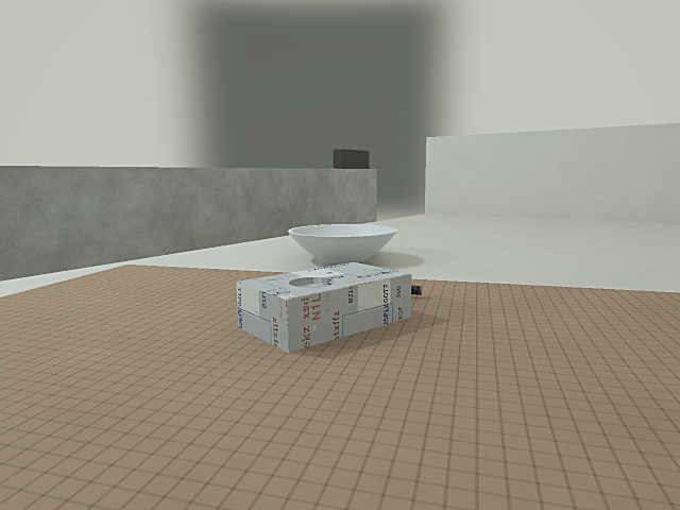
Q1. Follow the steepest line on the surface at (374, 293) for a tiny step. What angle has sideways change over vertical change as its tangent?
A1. 0 degrees

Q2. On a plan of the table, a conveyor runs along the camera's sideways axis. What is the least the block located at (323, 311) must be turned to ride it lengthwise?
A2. 40 degrees

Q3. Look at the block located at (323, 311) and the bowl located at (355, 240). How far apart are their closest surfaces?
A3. 5.1 in

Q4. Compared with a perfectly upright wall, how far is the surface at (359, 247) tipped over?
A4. 44 degrees

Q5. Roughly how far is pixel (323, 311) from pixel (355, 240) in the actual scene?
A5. 8.9 in

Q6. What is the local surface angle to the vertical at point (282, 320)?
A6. 0 degrees

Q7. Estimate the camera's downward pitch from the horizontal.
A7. 10 degrees

